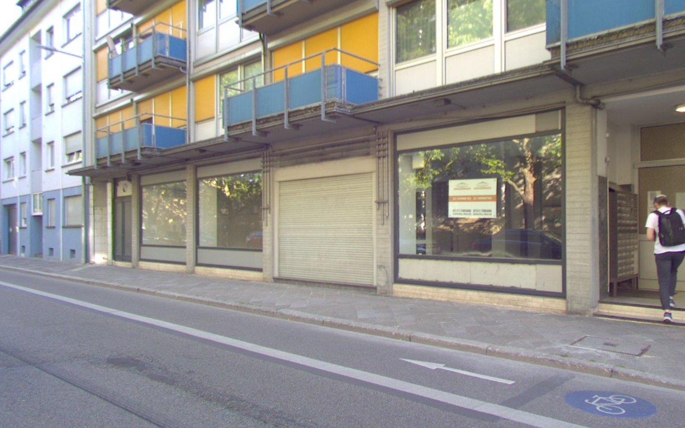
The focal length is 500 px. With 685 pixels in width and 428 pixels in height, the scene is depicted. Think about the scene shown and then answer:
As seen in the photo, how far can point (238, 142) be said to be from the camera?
12609 mm

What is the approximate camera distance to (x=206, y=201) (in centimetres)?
1629

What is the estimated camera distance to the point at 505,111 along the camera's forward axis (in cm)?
865

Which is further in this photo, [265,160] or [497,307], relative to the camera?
[265,160]

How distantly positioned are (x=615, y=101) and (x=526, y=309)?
11.7 ft

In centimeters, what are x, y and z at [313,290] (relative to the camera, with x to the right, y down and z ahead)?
(-66, 175, 1169)

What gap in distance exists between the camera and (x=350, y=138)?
11218 millimetres

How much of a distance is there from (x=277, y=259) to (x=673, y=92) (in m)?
9.30

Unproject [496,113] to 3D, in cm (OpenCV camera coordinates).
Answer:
(274, -173, 875)

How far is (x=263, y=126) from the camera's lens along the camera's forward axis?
11.1m

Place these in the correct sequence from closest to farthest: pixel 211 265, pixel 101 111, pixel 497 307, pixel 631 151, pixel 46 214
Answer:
1. pixel 497 307
2. pixel 631 151
3. pixel 211 265
4. pixel 101 111
5. pixel 46 214

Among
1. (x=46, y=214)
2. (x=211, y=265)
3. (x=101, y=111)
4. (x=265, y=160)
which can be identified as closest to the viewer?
(x=265, y=160)

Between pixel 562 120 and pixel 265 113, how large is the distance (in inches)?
241

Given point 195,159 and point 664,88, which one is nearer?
point 664,88

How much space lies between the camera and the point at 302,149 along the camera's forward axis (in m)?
12.3

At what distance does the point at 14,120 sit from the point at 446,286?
30693 millimetres

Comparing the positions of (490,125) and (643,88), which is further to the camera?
(490,125)

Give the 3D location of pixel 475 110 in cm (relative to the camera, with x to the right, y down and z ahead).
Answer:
(241, -183, 900)

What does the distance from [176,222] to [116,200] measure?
2674mm

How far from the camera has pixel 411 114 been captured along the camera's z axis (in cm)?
971

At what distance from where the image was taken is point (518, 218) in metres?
14.6

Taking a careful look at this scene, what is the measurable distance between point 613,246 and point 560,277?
102 centimetres

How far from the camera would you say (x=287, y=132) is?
448 inches
